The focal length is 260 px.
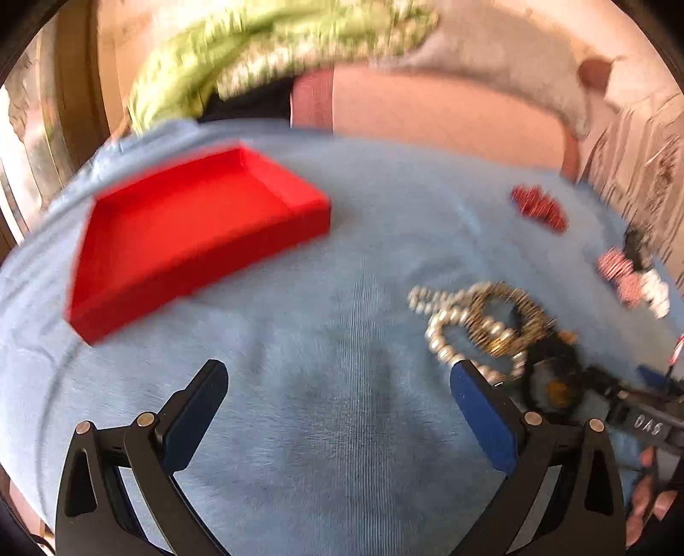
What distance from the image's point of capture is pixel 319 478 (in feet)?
0.33

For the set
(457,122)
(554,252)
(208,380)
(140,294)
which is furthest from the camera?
(457,122)

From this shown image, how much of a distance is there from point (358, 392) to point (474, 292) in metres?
0.11

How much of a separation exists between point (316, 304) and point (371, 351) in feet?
0.17

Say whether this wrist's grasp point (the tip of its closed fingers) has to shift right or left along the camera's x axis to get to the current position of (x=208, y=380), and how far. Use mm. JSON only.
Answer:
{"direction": "left", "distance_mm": 50}

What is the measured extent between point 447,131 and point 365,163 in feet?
0.93

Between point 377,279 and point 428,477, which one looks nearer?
point 428,477

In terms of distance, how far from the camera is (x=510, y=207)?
309 mm

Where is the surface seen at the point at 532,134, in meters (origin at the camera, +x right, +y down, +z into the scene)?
(0.486, -0.382, 0.447)

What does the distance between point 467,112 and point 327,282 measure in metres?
0.56

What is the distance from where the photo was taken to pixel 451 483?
9.6 cm

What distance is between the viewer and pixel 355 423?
123 millimetres

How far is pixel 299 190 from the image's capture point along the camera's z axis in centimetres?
24.4

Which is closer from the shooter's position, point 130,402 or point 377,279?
point 130,402

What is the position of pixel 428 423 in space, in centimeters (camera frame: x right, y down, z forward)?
(4.7, 7.4, 12.1)

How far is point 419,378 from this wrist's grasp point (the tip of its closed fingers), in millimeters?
52

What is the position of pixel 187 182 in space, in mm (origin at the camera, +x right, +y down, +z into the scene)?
(-215, -145, 303)

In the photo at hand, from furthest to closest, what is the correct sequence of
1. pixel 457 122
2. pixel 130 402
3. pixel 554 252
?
1. pixel 457 122
2. pixel 554 252
3. pixel 130 402

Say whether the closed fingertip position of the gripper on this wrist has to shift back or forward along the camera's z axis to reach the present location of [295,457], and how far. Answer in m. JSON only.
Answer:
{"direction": "back", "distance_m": 0.023}

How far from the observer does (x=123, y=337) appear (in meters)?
0.14

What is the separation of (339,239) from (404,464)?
185 millimetres

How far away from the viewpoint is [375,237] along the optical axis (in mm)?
237

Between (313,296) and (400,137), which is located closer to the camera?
(313,296)

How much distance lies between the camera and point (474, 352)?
0.507ft

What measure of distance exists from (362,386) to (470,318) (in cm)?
8.8

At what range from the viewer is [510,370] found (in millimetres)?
143

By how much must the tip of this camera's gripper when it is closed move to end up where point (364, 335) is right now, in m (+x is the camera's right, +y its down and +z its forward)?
(0.015, -0.004, 0.033)
